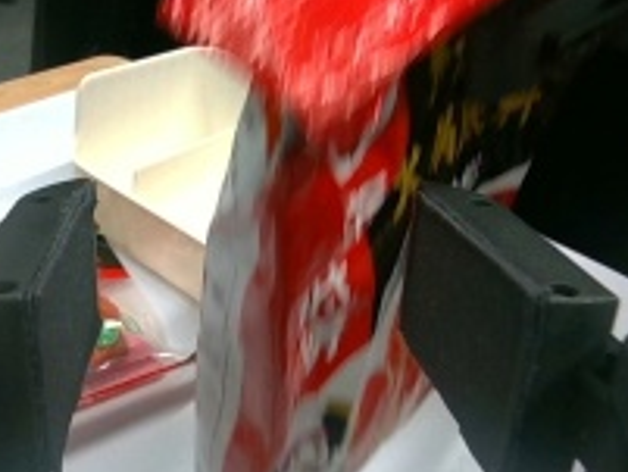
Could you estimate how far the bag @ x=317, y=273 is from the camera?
16.0 centimeters.

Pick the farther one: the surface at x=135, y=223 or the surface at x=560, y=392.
The surface at x=135, y=223.

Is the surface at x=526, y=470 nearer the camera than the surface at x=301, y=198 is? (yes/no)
Yes.

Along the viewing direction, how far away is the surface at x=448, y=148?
18.9 centimeters.

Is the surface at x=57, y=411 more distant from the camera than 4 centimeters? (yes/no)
Yes.

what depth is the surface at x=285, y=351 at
16.5 centimeters.

